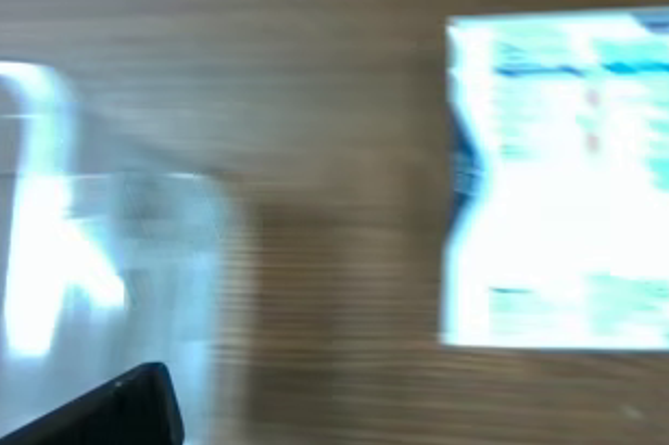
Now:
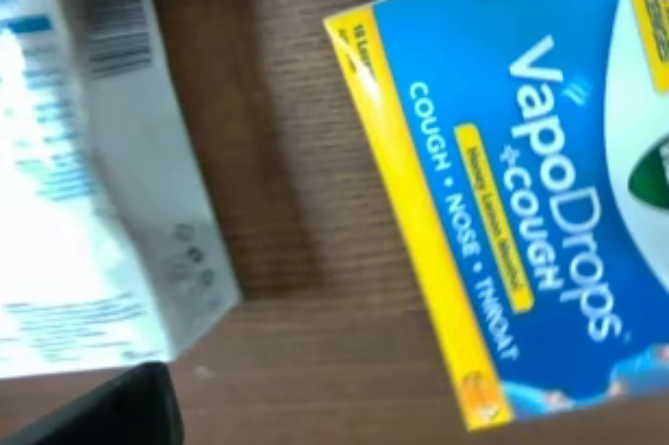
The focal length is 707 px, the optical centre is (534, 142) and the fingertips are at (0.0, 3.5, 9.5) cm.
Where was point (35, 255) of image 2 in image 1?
[633, 234]
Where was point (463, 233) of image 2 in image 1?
out of view
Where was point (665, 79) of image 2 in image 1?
out of view
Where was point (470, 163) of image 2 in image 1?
out of view
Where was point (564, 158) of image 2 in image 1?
out of view
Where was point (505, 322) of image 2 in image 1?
out of view
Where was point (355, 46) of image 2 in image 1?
out of view
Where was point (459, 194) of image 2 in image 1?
out of view
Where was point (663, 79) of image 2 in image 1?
out of view
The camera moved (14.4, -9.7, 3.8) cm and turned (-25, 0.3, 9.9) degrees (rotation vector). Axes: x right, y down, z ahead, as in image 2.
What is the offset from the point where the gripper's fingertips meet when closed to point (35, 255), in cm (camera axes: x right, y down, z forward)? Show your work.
In image 1: (633, 234)
Lens distortion: small
Corrected for the turn = (633, 234) rotated by (25, -0.3, -9.9) degrees = (621, -100)
Shift in x = 621 - 35 = 586 px
Pixels from centre = 621 - 534 = 87 px
Depth = (focal length · move right - pixels from centre · move ahead) / shift = (707 · 14.4 - 87 · 3.8) / 586 = (10180.8 - 330.6) / 586 = 9850.2 / 586 = 16.8 cm
Right of the camera = (x - centre x) · depth / focal length = (35 - 534) · 16.8 / 707 = -11.9 cm
Down from the camera = (y - centre y) · depth / focal length = (255 - 142) · 16.8 / 707 = 2.7 cm
From the fingertips = (right, down, depth) - fingertips = (-11.9, 2.7, 16.8) - (0.0, 3.5, 9.5) = (-11.9, -0.8, 7.3) cm
Between the fingers? no
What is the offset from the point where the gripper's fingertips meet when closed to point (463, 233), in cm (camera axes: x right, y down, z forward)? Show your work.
In image 1: out of view, so can't triangulate
Estimated depth ≈ 16.9 cm
Right of the camera = (x - centre x) · depth / focal length = (463 - 534) · 16.9 / 707 = -1.7 cm
Down from the camera = (y - centre y) · depth / focal length = (233 - 142) · 16.9 / 707 = 2.2 cm
From the fingertips = (right, down, depth) - fingertips = (-1.7, 2.2, 16.9) - (0.0, 3.5, 9.5) = (-1.7, -1.3, 7.4) cm
Between the fingers? no
